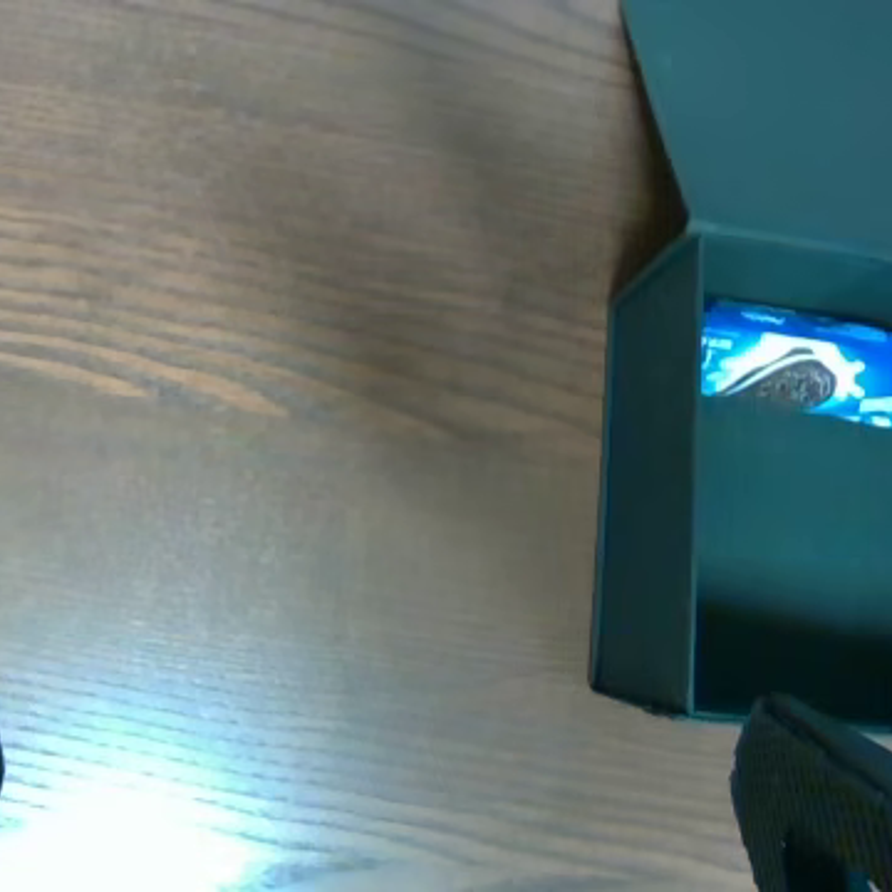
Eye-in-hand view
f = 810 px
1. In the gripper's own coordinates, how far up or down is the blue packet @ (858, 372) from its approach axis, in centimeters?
down 4.7 centimeters
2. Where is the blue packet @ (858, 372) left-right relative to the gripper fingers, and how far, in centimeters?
right 20.9 centimeters
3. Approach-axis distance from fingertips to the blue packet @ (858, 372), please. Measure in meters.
0.244 meters
